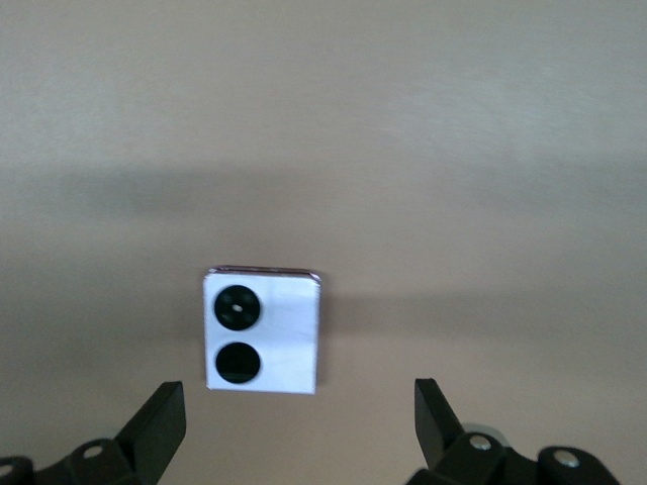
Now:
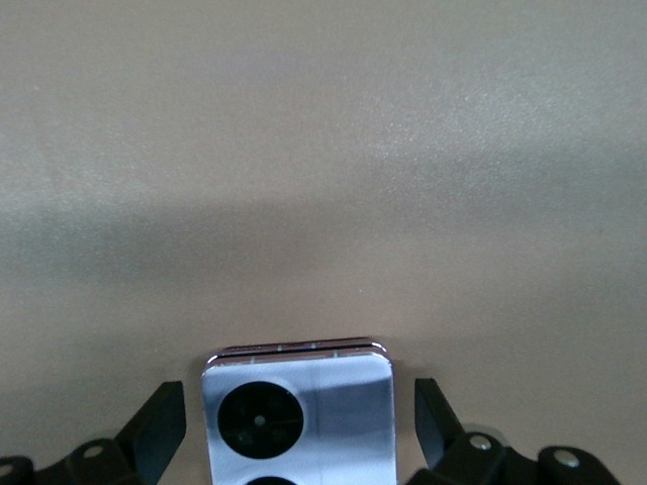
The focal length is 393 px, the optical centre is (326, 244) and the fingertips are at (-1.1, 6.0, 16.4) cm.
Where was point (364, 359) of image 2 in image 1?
[302, 281]
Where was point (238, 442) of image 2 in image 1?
[223, 319]
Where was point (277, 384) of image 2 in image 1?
[249, 288]
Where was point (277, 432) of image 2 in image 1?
[246, 316]
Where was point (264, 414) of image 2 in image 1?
[240, 305]
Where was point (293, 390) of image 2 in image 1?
[258, 293]
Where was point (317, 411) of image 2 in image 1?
[272, 308]
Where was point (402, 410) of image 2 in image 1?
[326, 318]
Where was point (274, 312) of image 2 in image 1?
[257, 247]
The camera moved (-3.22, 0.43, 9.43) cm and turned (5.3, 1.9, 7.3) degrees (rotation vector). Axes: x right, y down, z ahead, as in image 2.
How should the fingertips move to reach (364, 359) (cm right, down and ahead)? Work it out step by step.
Match in image 1: (302, 281)
Lens distortion: small
Corrected for the turn = (302, 281) rotated by (-5.3, -1.9, -7.3) degrees = (296, 322)
Disparity in x = 296 - 364 = -68 px
Pixels from centre = 296 - 326 = -30 px
Depth = (focal length * move right - pixels from centre * move ahead) / disparity = (393 * (-3.22) - (-30) * 9.43) / (-68) = (-1265.46 - (-282.9)) / (-68) = -982.56 / (-68) = 14.4 cm
Right of the camera = (x - centre x) * depth / focal length = (364 - 326) * 14.4 / 393 = 1.4 cm
Down from the camera = (y - centre y) * depth / focal length = (359 - 244) * 14.4 / 393 = 4.2 cm
From the fingertips = (right, down, depth) - fingertips = (1.4, 4.2, 14.4) - (-1.1, 6.0, 16.4) = (2.5, -1.8, -2.0) cm
Is that point where the fingertips would close? no
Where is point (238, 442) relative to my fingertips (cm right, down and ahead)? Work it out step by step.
Match in image 1: (223, 319)
Lens distortion: small
Corrected for the turn = (223, 319) rotated by (-5.3, -1.9, -7.3) degrees = (219, 372)
Disparity in y = 372 - 442 = -70 px
Pixels from centre = 372 - 244 = 128 px
Depth = (focal length * move down - pixels from centre * move ahead) / disparity = (393 * 0.43 - 128 * 9.43) / (-70) = (168.99 - 1207.04) / (-70) = -1038.05 / (-70) = 14.8 cm
Right of the camera = (x - centre x) * depth / focal length = (238 - 326) * 14.8 / 393 = -3.3 cm
Down from the camera = (y - centre y) * depth / focal length = (442 - 244) * 14.8 / 393 = 7.5 cm
From the fingertips = (right, down, depth) - fingertips = (-3.3, 7.5, 14.8) - (-1.1, 6.0, 16.4) = (-2.2, 1.5, -1.6) cm
Is that point where the fingertips would close? maybe
